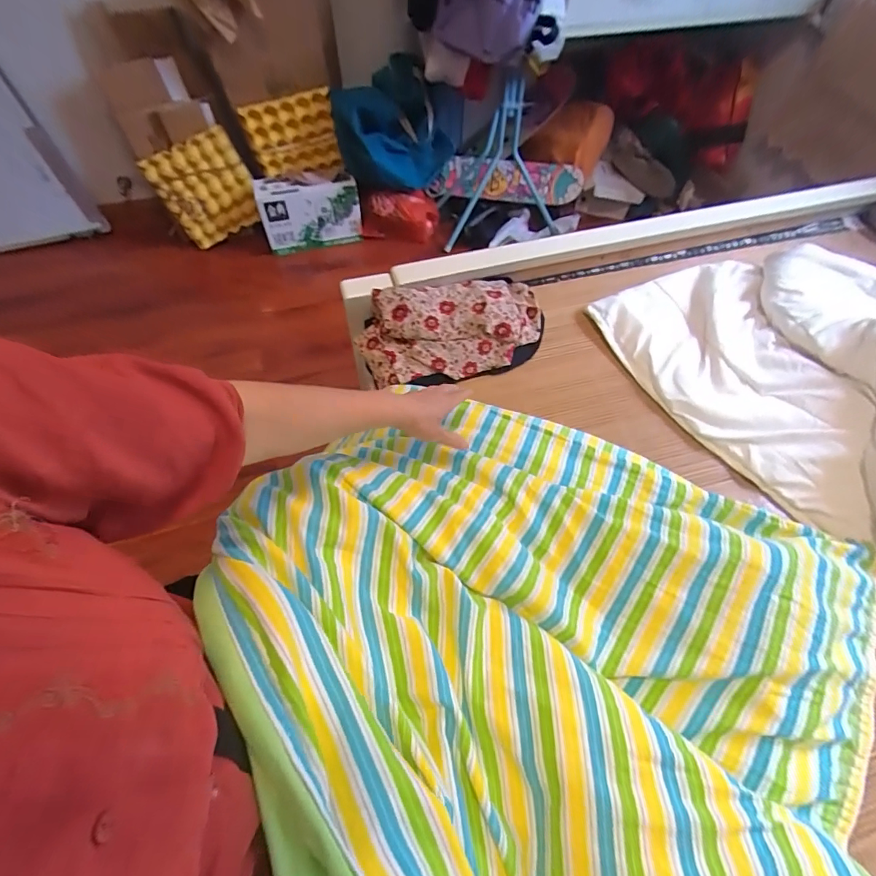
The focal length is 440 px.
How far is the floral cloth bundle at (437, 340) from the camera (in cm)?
79.3
